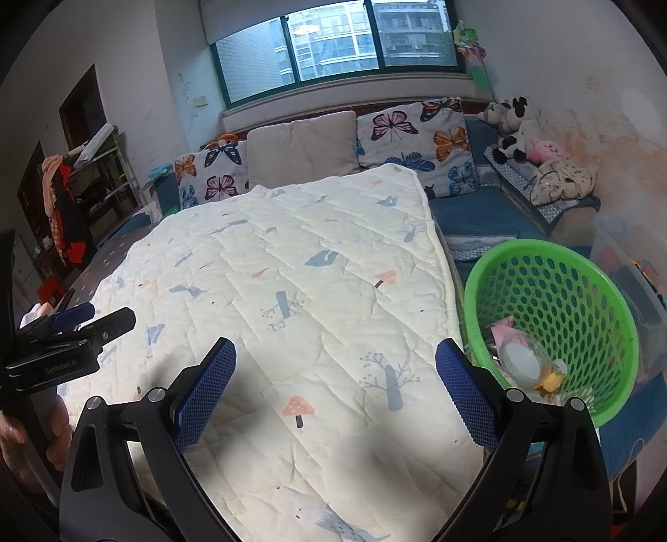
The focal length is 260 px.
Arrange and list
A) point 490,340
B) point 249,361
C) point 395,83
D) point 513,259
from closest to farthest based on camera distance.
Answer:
point 249,361
point 513,259
point 490,340
point 395,83

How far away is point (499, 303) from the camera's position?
34.8 cm

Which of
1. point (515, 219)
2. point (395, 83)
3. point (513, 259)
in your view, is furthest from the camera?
point (395, 83)

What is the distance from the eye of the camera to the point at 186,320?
317mm

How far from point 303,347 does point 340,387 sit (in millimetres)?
62

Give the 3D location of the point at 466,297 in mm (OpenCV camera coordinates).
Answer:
(139, 30, 247)

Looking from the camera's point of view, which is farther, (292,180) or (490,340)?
(292,180)

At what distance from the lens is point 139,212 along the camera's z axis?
4.888 ft

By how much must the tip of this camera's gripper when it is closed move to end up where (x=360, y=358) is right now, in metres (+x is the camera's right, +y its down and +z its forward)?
(0.022, 0.047, 0.100)

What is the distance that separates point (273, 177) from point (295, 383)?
1173mm

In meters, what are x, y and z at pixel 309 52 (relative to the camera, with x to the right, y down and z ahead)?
(-0.212, -1.755, 1.527)

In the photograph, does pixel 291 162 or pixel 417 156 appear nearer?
pixel 417 156

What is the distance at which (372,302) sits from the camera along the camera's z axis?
28.2cm

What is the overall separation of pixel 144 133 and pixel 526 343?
228.6 centimetres

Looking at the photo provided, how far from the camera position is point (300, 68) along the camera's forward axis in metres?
1.623

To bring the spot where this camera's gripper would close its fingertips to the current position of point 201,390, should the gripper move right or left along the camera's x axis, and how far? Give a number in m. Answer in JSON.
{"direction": "left", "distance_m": 0.050}

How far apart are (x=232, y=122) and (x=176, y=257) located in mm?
1881

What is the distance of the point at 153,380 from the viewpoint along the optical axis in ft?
0.788

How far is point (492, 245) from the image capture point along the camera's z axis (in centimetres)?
76.0

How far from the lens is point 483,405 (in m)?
0.065

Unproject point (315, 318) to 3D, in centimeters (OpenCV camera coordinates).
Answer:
(-2.2, 5.5, 28.2)

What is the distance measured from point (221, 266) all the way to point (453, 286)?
35.5 cm

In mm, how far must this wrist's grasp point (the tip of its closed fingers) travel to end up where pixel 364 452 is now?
112

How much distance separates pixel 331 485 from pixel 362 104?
2019 mm

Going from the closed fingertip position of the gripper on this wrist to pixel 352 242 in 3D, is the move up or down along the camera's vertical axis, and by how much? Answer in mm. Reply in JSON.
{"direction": "up", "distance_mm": 75}

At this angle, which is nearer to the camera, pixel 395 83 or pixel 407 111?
pixel 407 111

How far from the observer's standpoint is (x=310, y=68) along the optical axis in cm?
162.0
